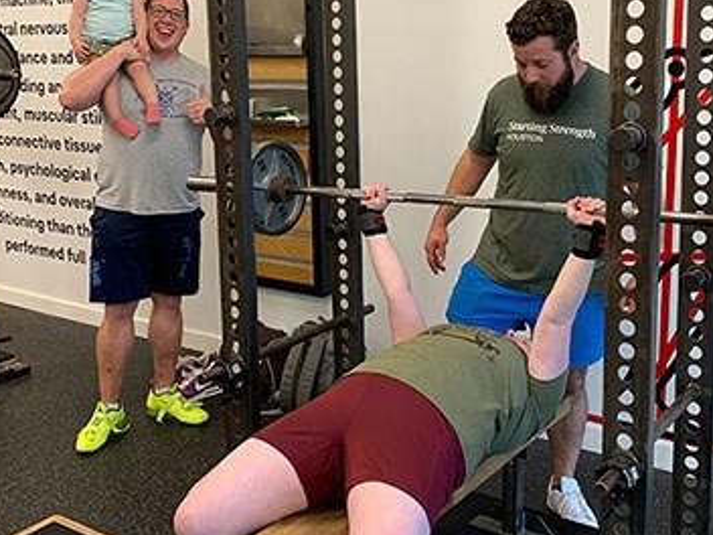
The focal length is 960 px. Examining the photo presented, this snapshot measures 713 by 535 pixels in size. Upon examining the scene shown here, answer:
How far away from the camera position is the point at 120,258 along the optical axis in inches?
124

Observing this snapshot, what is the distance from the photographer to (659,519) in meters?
2.66

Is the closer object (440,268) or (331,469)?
(331,469)

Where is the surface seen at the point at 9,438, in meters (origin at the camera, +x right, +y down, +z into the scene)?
(-1.17, 0.58, 3.29)

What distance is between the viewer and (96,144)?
4.30 m

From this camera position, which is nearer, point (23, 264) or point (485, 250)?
point (485, 250)

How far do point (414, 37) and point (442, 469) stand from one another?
183cm

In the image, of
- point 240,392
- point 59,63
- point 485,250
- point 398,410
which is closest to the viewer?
point 398,410

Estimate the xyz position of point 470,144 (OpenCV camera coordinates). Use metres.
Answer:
(0.32, -0.34, 2.65)

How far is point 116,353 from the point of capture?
3.24 meters

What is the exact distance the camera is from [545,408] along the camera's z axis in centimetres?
203

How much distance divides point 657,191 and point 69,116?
11.1ft

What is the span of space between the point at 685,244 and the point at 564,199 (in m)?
0.43

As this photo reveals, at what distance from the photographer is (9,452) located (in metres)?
3.17

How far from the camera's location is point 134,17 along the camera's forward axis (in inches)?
122

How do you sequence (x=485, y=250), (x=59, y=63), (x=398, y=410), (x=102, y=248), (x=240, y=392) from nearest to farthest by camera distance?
1. (x=398, y=410)
2. (x=240, y=392)
3. (x=485, y=250)
4. (x=102, y=248)
5. (x=59, y=63)

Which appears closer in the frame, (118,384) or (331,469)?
(331,469)

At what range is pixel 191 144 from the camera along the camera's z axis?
320 cm

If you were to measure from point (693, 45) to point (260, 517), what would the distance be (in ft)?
4.20

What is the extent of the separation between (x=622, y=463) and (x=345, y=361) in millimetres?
1158

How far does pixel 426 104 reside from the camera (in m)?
3.22

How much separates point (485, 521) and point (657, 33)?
59.0 inches

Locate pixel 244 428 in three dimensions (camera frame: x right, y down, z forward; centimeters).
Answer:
(-26, 37, 223)
